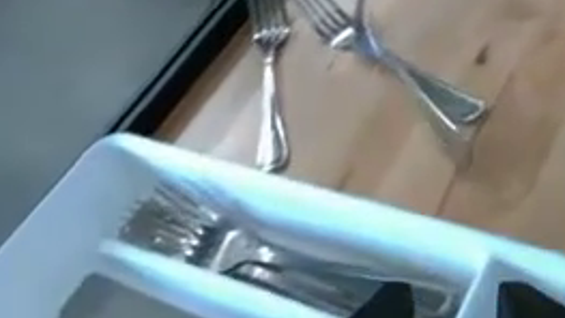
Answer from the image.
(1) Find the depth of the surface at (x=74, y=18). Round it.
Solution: 258 centimeters
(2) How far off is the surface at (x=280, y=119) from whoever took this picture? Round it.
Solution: 49 centimeters
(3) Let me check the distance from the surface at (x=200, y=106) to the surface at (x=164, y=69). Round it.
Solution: 5 centimeters
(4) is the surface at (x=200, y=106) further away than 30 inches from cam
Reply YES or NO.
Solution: NO
